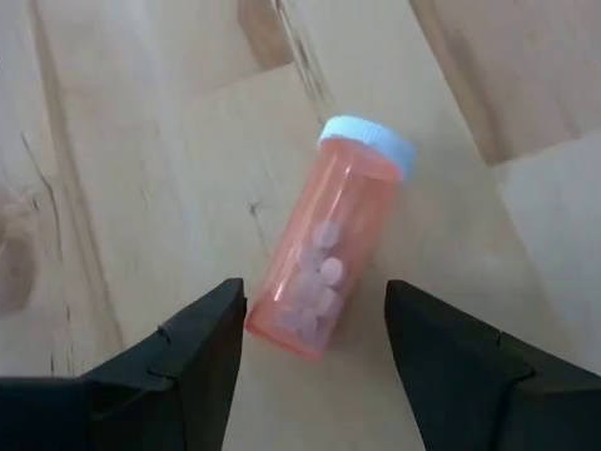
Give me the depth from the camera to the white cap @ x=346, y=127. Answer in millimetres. 111mm.
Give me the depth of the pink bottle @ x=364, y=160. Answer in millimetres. 116mm.
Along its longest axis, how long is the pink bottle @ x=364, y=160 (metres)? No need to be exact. 0.06m.
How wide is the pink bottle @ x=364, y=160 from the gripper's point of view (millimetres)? 25mm.
